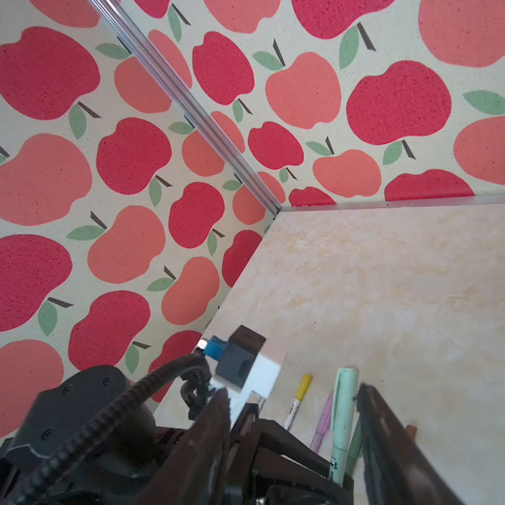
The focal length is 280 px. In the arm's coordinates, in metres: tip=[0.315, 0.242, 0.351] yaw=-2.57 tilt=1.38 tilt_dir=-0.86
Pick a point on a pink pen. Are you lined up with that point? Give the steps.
Pink pen: at (316, 440)
Spot straight below the gripper: below the image
Gap right in the image ≈ -0.183 m
Gap up in the image ≈ 0.100 m
Image right, in the arm's axes = (cos(yaw), sin(yaw)) = (cos(-2.57), sin(-2.57)) = (-0.841, -0.541)
Image up, in the arm's axes = (-sin(yaw), cos(yaw)) = (0.541, -0.841)
Move = gap right * image right + gap up * image up = -0.183 * (-0.841, -0.541) + 0.100 * (0.541, -0.841) = (0.208, 0.015) m
New position = tip + move = (0.315, 0.242) + (0.208, 0.015) = (0.523, 0.257) m
Length of the move = sqrt(0.208^2 + 0.015^2) = 0.209 m
Lined up (within 0.02 m)? 0.209 >= 0.02, so no
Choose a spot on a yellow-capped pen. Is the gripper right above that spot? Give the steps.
Yellow-capped pen: at (307, 377)
Spot straight below the gripper: below the image
Gap right in the image ≈ -0.192 m
Gap up in the image ≈ 0.189 m
Image right, in the arm's axes = (cos(yaw), sin(yaw)) = (cos(-2.57), sin(-2.57)) = (-0.841, -0.541)
Image up, in the arm's axes = (-sin(yaw), cos(yaw)) = (0.541, -0.841)
Move = gap right * image right + gap up * image up = -0.192 * (-0.841, -0.541) + 0.189 * (0.541, -0.841) = (0.264, -0.055) m
New position = tip + move = (0.315, 0.242) + (0.264, -0.055) = (0.579, 0.187) m
Length of the move = sqrt(0.264^2 + (-0.055)^2) = 0.270 m
Lined up (within 0.02 m)? 0.270 >= 0.02, so no
